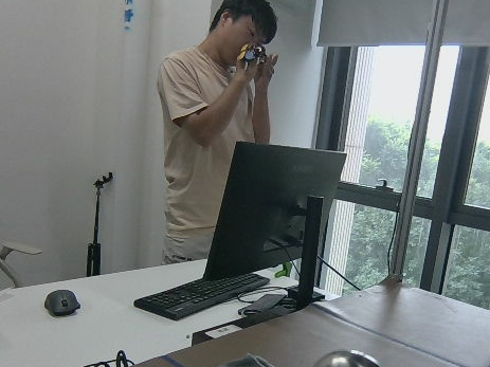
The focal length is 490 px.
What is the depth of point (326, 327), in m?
1.020
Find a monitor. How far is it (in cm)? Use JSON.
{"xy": [267, 206], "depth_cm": 117.9}
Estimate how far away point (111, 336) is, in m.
1.070
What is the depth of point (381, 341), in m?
0.988
